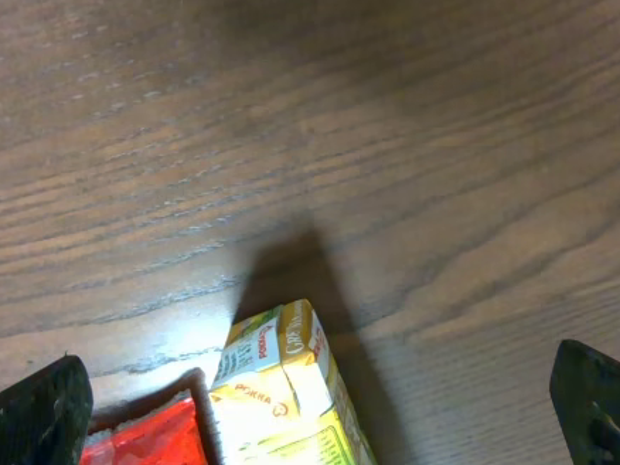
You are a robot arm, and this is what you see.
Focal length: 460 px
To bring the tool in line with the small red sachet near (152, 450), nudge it left.
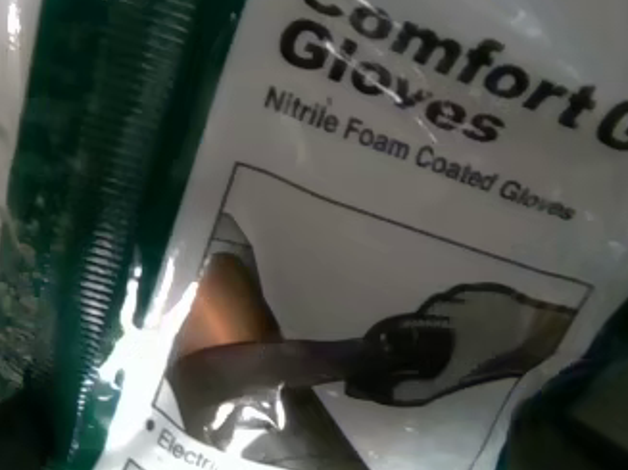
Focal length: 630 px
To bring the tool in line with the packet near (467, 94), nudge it right.
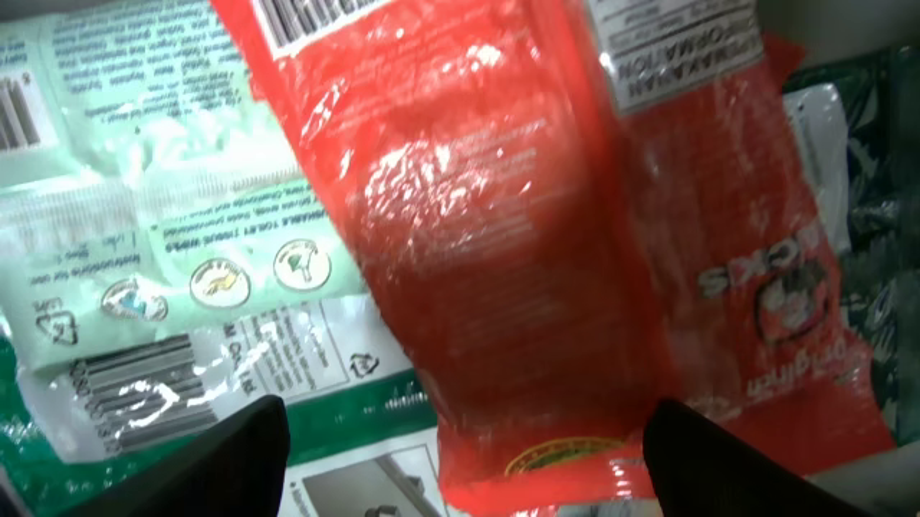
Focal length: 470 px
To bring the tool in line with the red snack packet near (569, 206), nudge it right.
